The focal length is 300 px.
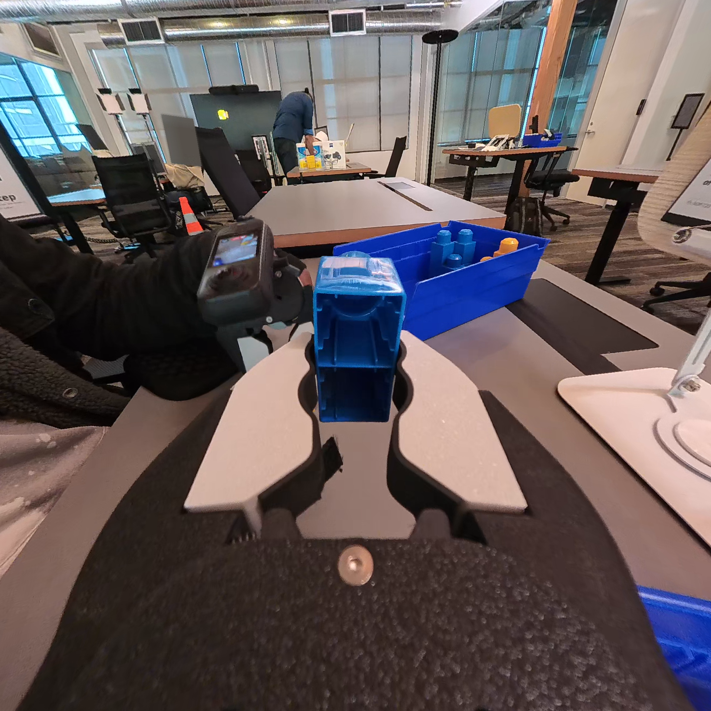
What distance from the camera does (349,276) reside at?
0.11 meters

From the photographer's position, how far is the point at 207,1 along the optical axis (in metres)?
4.17

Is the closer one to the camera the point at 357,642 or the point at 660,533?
the point at 357,642

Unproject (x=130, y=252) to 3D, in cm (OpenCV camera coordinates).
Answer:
(-247.4, -112.8, 327.5)

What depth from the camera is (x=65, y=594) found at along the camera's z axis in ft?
0.68

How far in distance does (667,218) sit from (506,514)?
362 mm

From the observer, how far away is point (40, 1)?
3748 millimetres

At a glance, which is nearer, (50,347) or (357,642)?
(357,642)

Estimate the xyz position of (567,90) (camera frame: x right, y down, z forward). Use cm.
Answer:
(319.4, -400.5, 450.2)

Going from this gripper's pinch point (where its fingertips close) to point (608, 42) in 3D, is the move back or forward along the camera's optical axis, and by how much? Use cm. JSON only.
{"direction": "forward", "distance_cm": 386.7}

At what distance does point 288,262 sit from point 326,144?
306.7cm

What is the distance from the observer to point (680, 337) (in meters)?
0.42

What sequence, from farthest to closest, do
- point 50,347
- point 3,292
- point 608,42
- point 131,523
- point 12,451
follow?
point 608,42 > point 50,347 > point 3,292 > point 12,451 > point 131,523

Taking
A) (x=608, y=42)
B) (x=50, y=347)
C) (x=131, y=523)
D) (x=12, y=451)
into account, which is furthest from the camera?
(x=608, y=42)

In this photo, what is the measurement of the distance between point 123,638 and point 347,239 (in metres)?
0.82

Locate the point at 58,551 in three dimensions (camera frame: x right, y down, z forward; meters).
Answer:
(-0.230, 0.152, 0.230)

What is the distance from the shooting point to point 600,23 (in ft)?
13.42

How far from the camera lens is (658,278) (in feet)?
7.41

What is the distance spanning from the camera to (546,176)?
3.24 m

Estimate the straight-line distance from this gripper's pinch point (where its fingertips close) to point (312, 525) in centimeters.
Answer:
17.4

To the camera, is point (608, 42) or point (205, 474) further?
point (608, 42)

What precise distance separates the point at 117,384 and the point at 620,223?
2740mm

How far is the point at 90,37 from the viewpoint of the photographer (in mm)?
4696

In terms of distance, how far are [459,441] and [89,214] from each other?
445.7 centimetres

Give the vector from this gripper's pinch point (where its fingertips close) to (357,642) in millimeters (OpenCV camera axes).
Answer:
(0, 48, -103)

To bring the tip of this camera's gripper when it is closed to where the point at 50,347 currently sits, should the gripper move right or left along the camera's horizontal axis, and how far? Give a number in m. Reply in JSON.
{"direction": "left", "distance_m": 0.348}

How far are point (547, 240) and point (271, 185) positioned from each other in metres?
4.25
